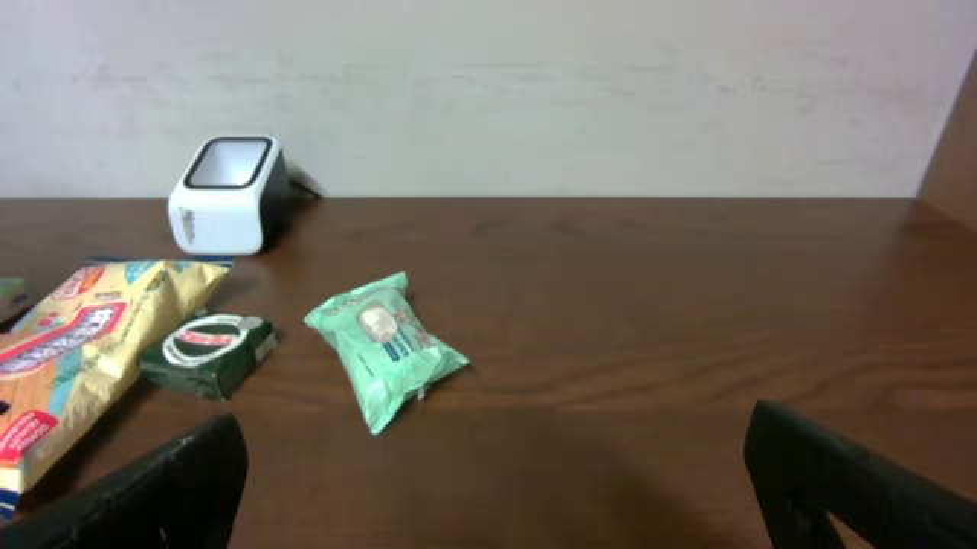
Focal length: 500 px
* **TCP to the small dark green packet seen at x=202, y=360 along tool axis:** 19.8 centimetres.
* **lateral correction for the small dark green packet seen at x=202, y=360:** Left.
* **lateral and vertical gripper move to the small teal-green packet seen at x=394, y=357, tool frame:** 5.9 centimetres to the left, 11.1 centimetres down.
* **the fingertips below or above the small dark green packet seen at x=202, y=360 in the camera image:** Below.
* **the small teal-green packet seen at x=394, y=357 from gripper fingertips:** 23.1 centimetres.
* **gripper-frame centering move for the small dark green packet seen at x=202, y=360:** 18.7 centimetres to the left, 11.7 centimetres down.
